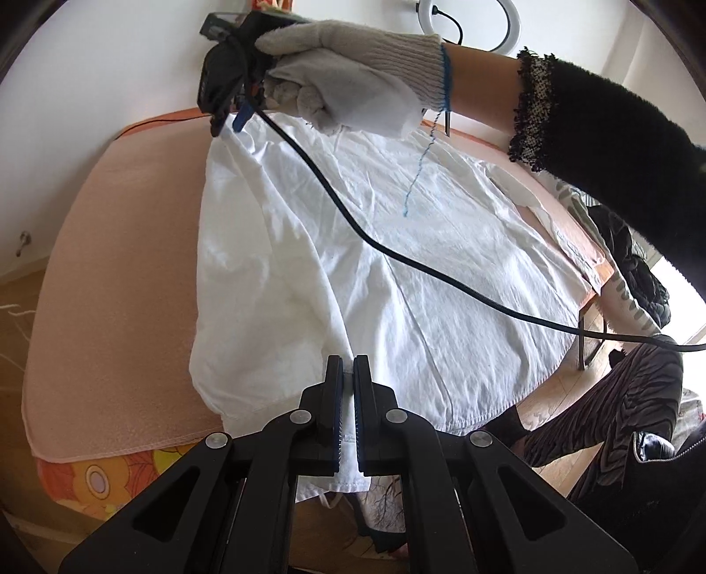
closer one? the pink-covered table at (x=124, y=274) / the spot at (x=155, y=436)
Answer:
the spot at (x=155, y=436)
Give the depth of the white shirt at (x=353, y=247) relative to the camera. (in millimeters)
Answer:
230 mm
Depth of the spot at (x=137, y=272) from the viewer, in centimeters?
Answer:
17.5 cm
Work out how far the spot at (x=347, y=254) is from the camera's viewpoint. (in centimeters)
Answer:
22.4 cm
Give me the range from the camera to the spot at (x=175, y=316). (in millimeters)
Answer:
167 mm
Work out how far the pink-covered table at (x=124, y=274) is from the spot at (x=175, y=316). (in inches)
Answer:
2.8 in
